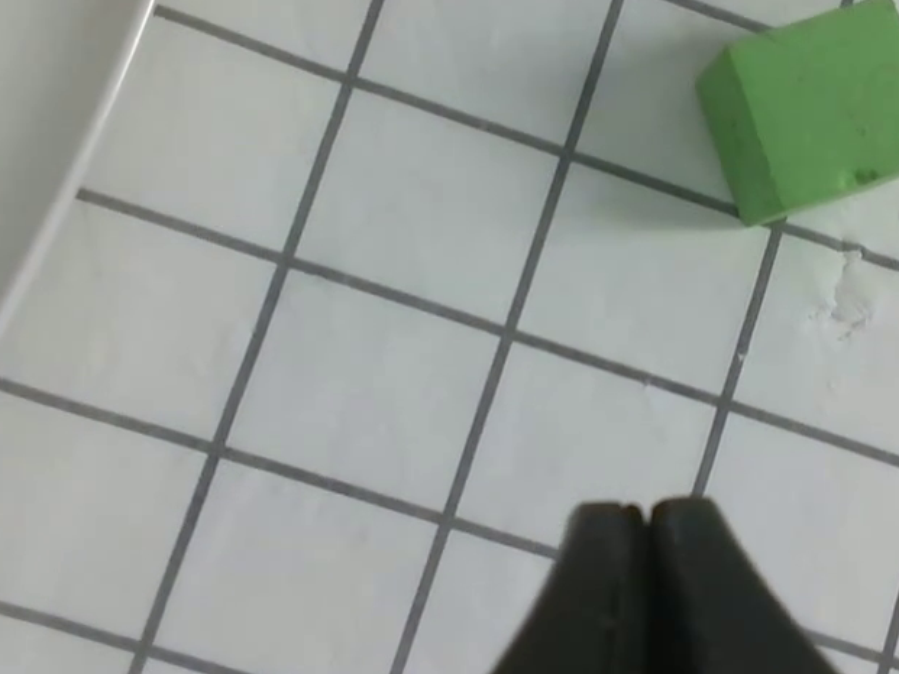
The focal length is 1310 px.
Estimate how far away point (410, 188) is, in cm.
27.9
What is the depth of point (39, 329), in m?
0.267
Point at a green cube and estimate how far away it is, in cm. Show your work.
Location: (818, 109)
Endpoints: (788, 24), (848, 196)
Size in the image = sqrt((848 - 788)**2 + (196 - 24)**2) = 182 px
Real size ~ 3.5 cm
Distance from the camera = focal length * real size / size in the image = 1310 * 3.5 / 182 = 25.2 cm
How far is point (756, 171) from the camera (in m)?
0.260
